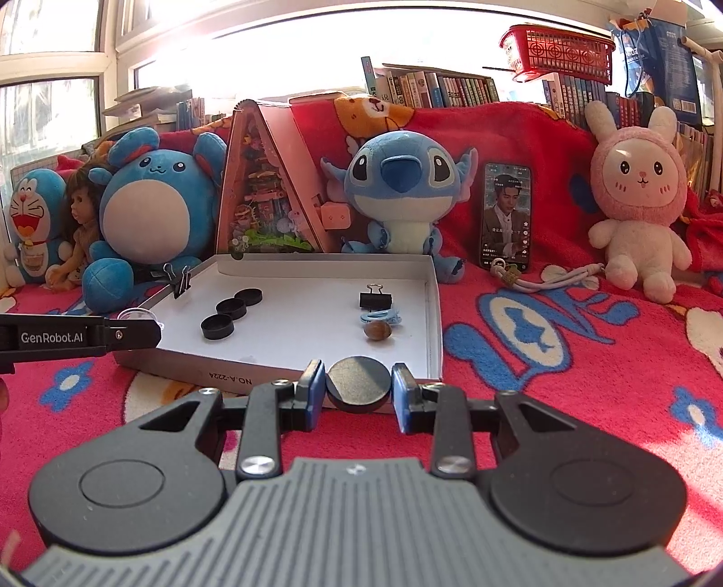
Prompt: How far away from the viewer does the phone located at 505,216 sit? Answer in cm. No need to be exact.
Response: Its depth is about 45cm.

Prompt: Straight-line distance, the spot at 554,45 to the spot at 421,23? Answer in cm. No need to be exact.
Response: approx 30cm

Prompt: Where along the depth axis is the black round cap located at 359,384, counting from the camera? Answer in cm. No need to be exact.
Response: Depth: 13cm.

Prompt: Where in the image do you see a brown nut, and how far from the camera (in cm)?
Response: 376,331, 30cm

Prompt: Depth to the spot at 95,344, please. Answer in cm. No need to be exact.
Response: That's 13cm.

